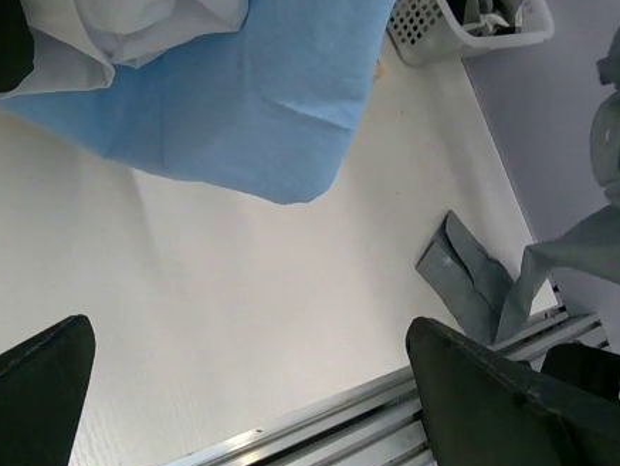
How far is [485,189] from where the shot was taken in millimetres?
776

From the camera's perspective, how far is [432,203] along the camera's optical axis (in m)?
0.695

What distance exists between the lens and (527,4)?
836 millimetres

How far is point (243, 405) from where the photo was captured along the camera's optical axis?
17.85 inches

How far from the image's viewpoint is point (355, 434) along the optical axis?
20.19 inches

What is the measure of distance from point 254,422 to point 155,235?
178 millimetres

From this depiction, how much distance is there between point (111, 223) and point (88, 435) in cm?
16.5

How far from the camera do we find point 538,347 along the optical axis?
0.727 meters

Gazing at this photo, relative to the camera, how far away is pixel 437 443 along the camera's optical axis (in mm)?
130

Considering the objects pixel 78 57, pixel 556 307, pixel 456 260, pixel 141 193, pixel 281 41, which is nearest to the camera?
pixel 281 41

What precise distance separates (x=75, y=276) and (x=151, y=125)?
14.7 centimetres

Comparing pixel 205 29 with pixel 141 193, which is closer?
pixel 205 29

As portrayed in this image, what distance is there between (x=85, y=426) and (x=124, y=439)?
0.098 ft

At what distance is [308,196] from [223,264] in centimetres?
19.6

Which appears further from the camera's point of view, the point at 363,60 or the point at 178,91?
the point at 178,91

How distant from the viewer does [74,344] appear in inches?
4.96

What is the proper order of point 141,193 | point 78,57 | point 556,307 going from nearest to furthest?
1. point 78,57
2. point 141,193
3. point 556,307

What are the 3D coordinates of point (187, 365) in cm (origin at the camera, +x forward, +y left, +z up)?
(43.7, 9.9, -10.8)

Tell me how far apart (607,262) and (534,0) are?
45.6 cm

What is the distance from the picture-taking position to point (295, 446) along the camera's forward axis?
1.548 ft

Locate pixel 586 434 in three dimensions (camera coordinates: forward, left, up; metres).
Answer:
(0.076, -0.037, -0.027)

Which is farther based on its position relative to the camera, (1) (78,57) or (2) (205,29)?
(1) (78,57)

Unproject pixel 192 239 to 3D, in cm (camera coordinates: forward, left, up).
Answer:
(47.7, 10.3, -0.6)
